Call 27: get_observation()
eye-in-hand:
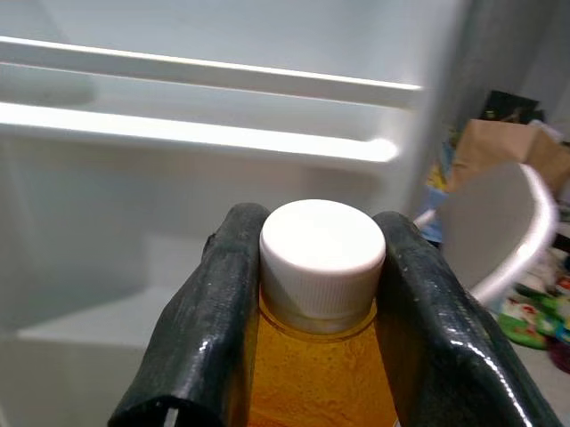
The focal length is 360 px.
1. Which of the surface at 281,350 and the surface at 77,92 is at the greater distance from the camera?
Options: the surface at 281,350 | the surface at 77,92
the surface at 77,92
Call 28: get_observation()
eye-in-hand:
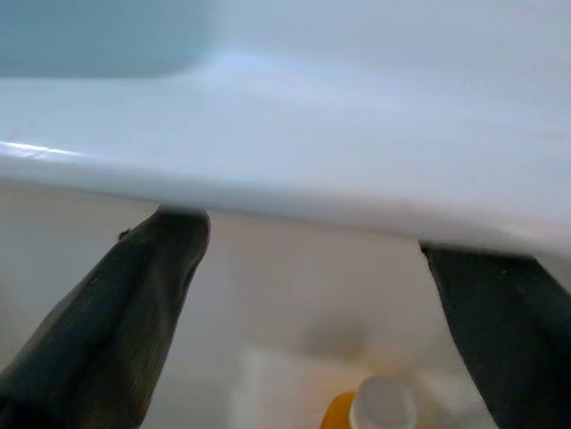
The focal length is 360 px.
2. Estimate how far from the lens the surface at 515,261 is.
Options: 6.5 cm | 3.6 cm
6.5 cm
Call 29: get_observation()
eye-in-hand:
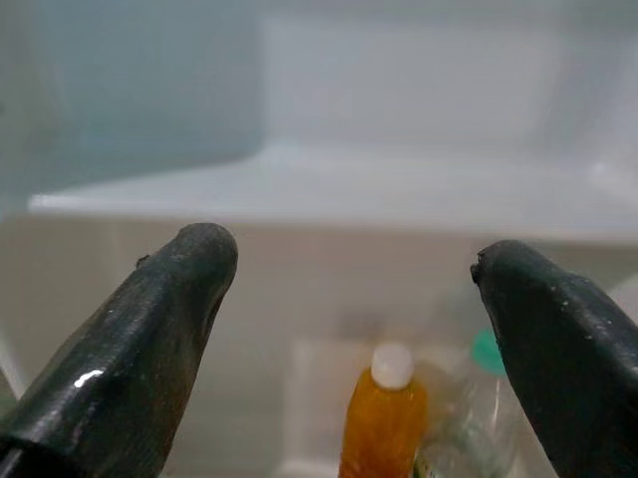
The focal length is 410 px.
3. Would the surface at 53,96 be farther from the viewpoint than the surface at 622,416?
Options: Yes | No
Yes
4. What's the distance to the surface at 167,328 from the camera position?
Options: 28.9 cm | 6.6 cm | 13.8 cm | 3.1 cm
6.6 cm
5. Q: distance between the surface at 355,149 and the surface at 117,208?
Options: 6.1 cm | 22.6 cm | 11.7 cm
11.7 cm
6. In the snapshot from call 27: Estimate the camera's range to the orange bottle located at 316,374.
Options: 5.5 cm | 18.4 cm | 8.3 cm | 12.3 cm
8.3 cm
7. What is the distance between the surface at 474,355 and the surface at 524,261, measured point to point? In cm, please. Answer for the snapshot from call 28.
2.1 cm.
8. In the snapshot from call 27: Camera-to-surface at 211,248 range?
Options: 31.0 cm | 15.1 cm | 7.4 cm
7.4 cm
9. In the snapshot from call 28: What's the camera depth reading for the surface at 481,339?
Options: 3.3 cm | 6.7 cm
6.7 cm
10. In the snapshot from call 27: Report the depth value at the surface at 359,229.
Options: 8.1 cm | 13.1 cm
8.1 cm
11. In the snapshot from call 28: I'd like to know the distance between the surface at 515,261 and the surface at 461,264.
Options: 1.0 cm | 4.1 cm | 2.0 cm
1.0 cm
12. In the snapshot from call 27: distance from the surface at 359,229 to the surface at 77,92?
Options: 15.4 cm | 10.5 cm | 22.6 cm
22.6 cm
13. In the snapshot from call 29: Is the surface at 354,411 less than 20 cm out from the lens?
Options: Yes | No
No
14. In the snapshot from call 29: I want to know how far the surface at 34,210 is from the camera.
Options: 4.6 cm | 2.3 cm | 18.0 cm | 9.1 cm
18.0 cm
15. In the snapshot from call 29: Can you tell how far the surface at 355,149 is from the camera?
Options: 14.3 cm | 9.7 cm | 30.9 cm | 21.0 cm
21.0 cm
